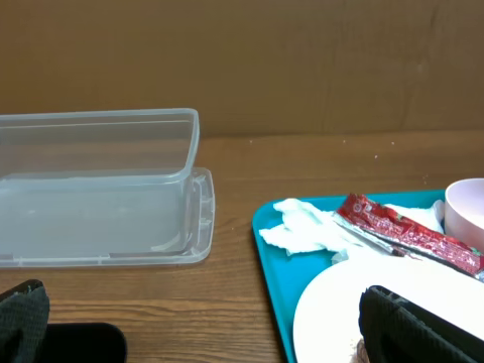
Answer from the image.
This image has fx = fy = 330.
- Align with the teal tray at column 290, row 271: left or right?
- right
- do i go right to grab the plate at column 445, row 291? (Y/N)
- Y
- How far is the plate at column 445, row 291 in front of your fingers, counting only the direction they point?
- 13.0 cm
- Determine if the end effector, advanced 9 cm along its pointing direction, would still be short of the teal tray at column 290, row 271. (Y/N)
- Y
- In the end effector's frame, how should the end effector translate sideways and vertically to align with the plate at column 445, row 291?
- 19.7 cm to the right and 12.7 cm down
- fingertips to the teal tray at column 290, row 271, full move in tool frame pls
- 8.1 cm to the right, 14.3 cm down and 17.4 cm forward
